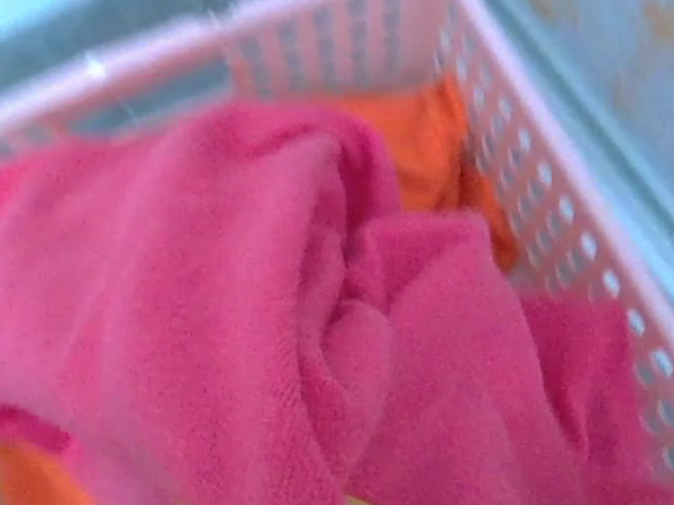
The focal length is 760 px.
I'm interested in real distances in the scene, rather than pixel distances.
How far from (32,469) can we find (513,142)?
227mm

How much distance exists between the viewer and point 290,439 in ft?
0.26

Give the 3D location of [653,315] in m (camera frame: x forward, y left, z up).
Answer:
(0.240, -0.097, -0.019)

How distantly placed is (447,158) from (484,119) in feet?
0.07

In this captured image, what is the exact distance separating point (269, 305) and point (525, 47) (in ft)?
1.22

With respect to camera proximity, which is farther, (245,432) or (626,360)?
(626,360)

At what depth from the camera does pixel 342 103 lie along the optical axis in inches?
12.44

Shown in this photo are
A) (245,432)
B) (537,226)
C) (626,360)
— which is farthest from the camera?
(537,226)

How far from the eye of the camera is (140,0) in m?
0.40

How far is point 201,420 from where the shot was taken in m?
0.08

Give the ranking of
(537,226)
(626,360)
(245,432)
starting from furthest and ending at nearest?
(537,226)
(626,360)
(245,432)

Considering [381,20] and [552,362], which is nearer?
[552,362]

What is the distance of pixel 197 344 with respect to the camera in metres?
0.09

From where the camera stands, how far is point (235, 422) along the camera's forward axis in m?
0.08

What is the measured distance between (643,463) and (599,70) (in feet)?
0.69

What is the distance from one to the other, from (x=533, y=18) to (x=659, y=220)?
13.0 cm

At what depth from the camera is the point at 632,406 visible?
26.6 centimetres

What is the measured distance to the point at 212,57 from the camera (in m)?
0.29

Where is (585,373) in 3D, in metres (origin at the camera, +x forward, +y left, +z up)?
(0.261, -0.083, -0.041)

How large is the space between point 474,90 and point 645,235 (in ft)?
0.47

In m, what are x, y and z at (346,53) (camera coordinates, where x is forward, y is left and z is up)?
(0.305, -0.004, 0.080)

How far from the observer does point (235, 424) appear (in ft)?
0.26

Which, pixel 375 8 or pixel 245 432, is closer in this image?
pixel 245 432
